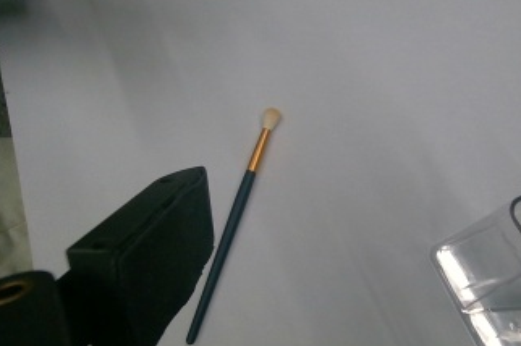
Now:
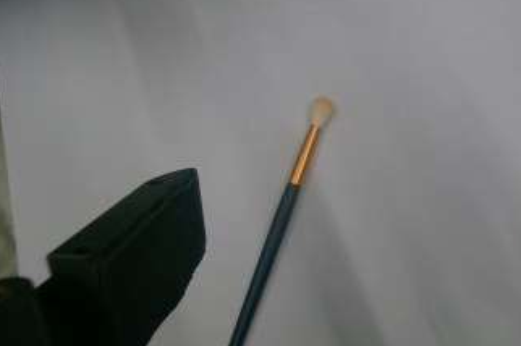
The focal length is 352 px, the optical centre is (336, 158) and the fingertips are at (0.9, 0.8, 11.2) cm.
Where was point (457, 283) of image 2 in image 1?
[376, 237]
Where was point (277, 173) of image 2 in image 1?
[237, 165]
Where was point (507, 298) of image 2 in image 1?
[413, 244]
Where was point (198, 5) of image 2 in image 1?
[172, 44]
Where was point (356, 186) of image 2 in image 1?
[299, 171]
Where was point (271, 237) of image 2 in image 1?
[234, 211]
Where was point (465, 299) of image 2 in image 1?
[382, 248]
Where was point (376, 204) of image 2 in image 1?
[314, 183]
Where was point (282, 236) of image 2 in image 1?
[242, 210]
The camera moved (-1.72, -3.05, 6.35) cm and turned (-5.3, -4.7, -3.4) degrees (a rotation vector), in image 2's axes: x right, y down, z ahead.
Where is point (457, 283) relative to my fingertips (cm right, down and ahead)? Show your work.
Same point in image 1: (376, 237)
Lens distortion: small
Corrected for the turn = (376, 237) rotated by (5.3, 4.7, 3.4) degrees = (401, 207)
Parallax in y = 207 − 283 = -76 px
Pixels from centre = 207 − 158 = 49 px
Depth = (focal length × move down − pixels from centre × move ahead) ÷ parallax = (352 × (-3.05) − 49 × 6.35) ÷ (-76) = (-1073.6 − 311.15) ÷ (-76) = -1384.75 ÷ (-76) = 18.2 cm
Right of the camera = (x − centre x) × depth ÷ focal length = (457 − 336) × 18.2 ÷ 352 = 6.3 cm
Down from the camera = (y − centre y) × depth ÷ focal length = (283 − 158) × 18.2 ÷ 352 = 6.5 cm
Offset = (right, down, depth) − fingertips = (6.3, 6.5, 18.2) − (0.9, 0.8, 11.2) = (5.4, 5.7, 7.0) cm
Between the fingers? no
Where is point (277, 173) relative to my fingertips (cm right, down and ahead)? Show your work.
Same point in image 1: (237, 165)
Lens distortion: small
Corrected for the turn = (237, 165) rotated by (5.3, 4.7, 3.4) degrees = (268, 128)
Parallax in y = 128 − 173 = -45 px
Pixels from centre = 128 − 158 = -30 px
Depth = (focal length × move down − pixels from centre × move ahead) ÷ parallax = (352 × (-3.05) − (-30) × 6.35) ÷ (-45) = (-1073.6 − (-190.5)) ÷ (-45) = -883.1 ÷ (-45) = 19.6 cm
Right of the camera = (x − centre x) × depth ÷ focal length = (277 − 336) × 19.6 ÷ 352 = -3.3 cm
Down from the camera = (y − centre y) × depth ÷ focal length = (173 − 158) × 19.6 ÷ 352 = 0.8 cm
Offset = (right, down, depth) − fingertips = (-3.3, 0.8, 19.6) − (0.9, 0.8, 11.2) = (-4.2, 0.0, 8.4) cm
Between the fingers? no
